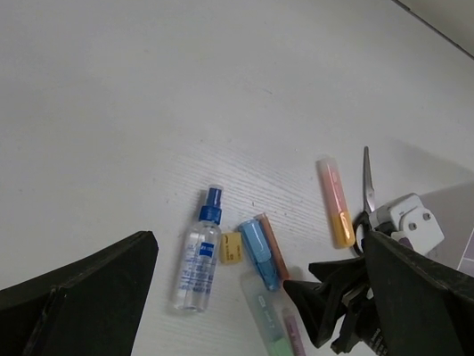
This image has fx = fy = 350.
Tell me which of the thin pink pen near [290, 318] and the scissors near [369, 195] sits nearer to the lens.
The thin pink pen.
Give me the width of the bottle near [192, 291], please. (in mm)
Approx. 34 mm.
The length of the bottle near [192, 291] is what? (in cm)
Approx. 12.9 cm.
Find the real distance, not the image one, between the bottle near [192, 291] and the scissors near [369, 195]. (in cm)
Approx. 27.3 cm.
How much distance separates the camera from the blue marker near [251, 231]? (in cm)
Approx. 38.8 cm.
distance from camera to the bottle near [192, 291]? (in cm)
Approx. 33.8 cm.
